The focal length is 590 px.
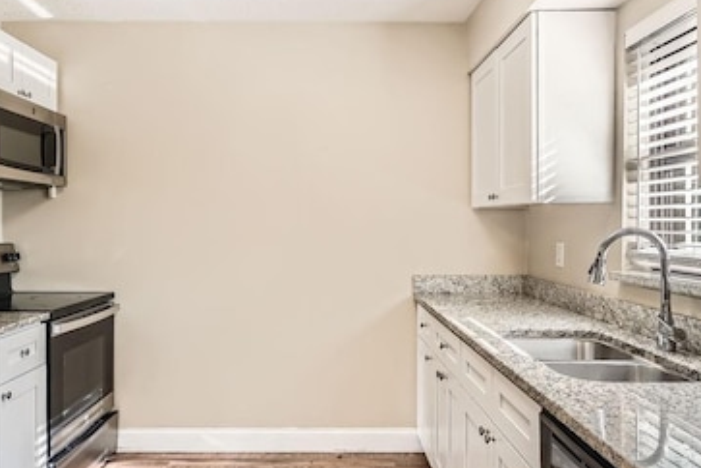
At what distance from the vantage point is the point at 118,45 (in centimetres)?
325

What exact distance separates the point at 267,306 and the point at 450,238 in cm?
108

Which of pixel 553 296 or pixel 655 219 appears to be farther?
pixel 553 296

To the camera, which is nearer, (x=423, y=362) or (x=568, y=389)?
(x=568, y=389)

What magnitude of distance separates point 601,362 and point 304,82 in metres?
2.14

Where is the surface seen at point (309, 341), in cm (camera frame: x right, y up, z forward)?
(-22, -59, 329)

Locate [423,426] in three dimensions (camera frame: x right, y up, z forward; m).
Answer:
(0.38, -0.99, 3.06)

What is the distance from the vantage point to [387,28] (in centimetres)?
327

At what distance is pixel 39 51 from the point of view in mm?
3211

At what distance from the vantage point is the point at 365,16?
3.16m

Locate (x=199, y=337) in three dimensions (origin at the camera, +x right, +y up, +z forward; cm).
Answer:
(-83, -57, 328)

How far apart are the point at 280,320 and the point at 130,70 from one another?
5.24 ft

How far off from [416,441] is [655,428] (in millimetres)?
2309

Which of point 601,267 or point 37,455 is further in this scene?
point 37,455

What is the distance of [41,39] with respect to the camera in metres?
3.25

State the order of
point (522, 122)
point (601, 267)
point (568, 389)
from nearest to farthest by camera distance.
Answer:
point (568, 389) → point (601, 267) → point (522, 122)

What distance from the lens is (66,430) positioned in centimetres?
272

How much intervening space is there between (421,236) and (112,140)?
177 cm

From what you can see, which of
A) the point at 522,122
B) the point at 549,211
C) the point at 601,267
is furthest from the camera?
the point at 549,211

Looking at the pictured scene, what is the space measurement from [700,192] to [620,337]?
0.55 meters

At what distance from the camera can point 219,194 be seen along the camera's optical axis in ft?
10.7

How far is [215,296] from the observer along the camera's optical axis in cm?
328

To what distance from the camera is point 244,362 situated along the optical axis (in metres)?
3.29
